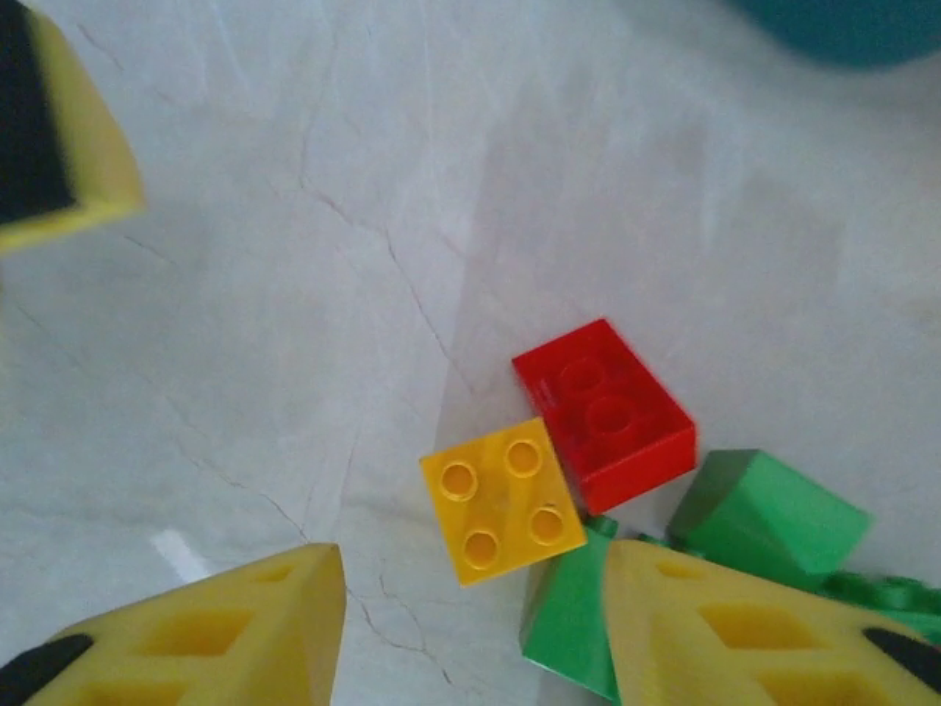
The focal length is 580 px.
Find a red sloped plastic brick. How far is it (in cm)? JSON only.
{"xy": [622, 434], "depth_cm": 14.7}
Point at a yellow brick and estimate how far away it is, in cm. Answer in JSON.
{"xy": [505, 508], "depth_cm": 13.5}
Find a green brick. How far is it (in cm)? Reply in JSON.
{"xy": [759, 518], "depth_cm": 14.3}
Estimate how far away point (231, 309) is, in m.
0.187
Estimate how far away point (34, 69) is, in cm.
9.7
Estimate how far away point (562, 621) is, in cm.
15.2
